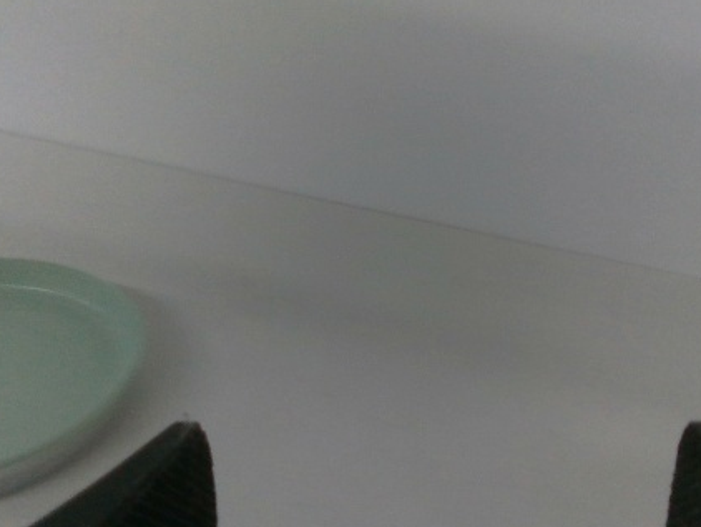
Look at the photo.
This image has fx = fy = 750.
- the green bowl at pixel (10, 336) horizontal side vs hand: left
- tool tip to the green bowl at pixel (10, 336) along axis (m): 0.298
